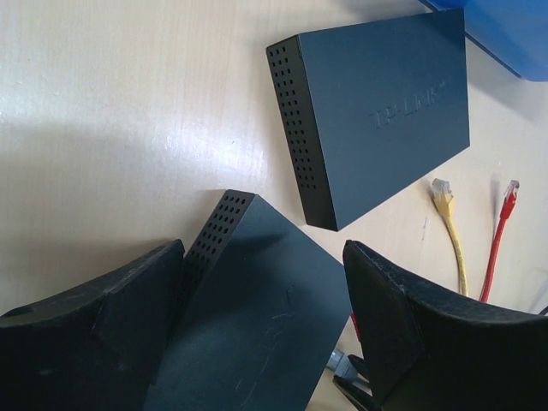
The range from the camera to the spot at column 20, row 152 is one hundred thirteen millimetres.
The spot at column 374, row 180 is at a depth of one hundred ninety-two millimetres.
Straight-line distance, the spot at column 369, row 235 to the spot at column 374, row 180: fifty-eight millimetres.
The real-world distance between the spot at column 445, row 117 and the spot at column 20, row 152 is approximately two hundred forty-three millimetres.
